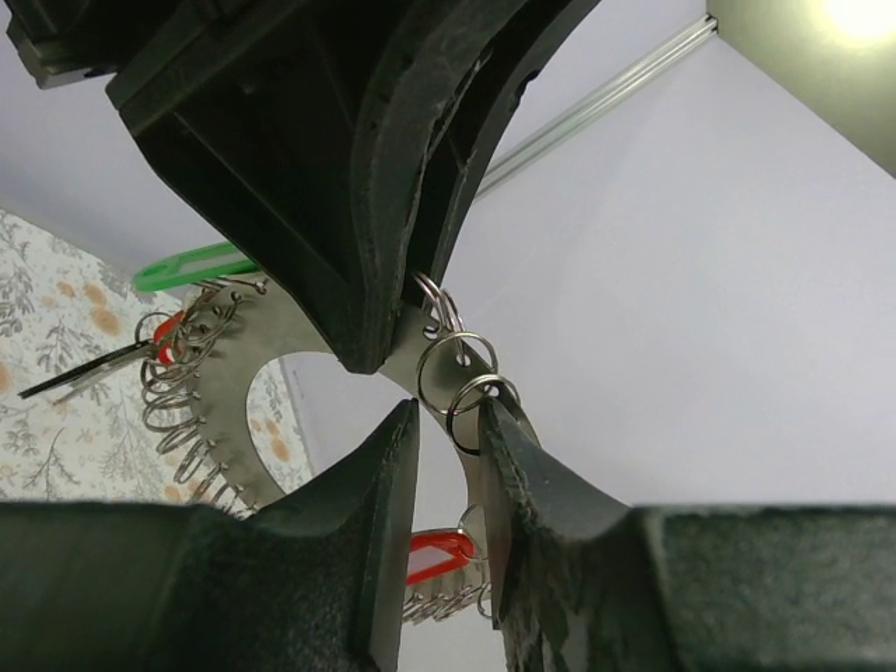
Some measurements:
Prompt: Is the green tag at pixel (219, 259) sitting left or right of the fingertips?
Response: left

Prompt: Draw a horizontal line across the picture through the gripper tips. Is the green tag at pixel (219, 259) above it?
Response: yes

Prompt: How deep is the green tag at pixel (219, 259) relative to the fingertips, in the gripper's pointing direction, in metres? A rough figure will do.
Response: about 0.03 m

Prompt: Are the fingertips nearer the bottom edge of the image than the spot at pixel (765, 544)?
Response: no

